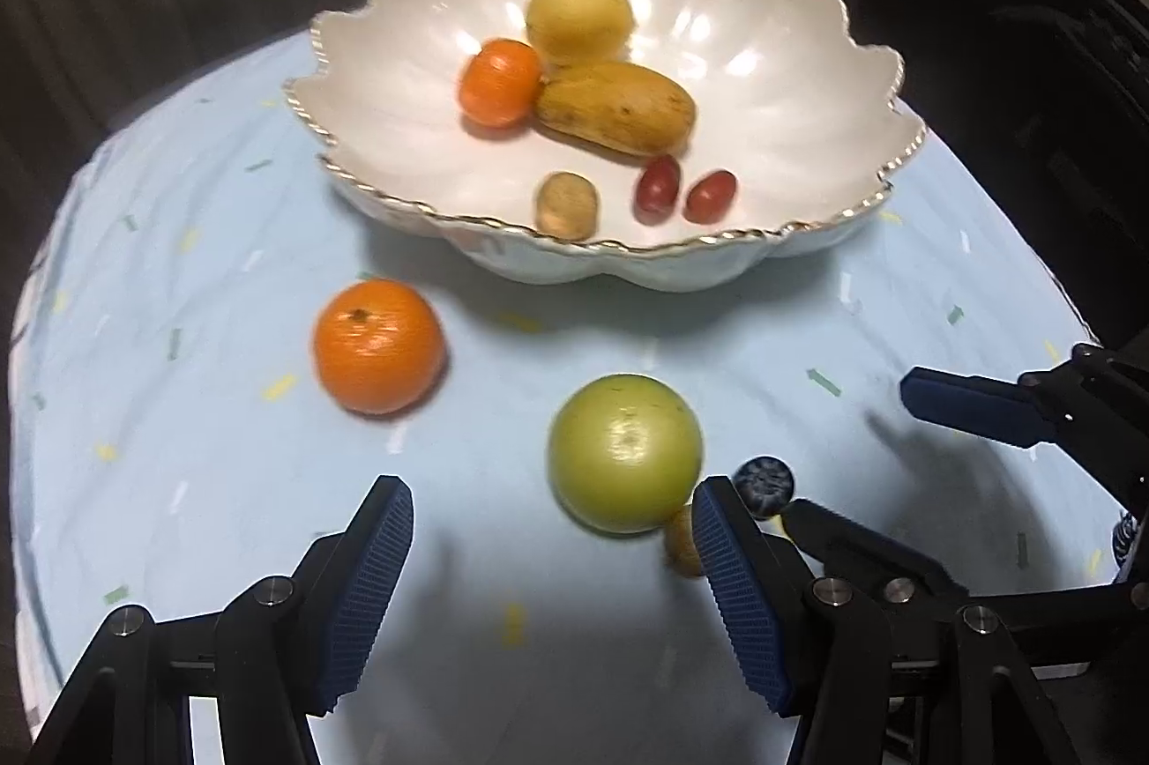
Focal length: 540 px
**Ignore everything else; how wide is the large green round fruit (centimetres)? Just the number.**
4.4

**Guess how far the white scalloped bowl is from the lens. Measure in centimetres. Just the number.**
25.1

